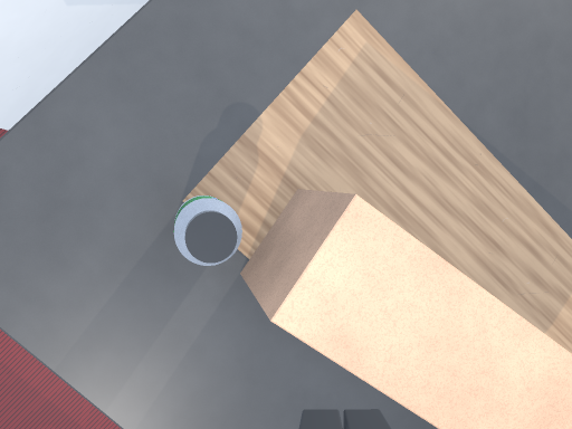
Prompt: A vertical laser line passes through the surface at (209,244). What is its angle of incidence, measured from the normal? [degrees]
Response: 0

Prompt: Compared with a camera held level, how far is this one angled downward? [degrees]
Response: 77

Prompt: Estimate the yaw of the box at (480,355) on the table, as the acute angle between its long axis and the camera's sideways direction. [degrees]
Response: 35

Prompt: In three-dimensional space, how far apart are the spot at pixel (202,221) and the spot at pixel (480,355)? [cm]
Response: 18

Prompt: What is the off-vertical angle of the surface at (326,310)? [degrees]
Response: 90

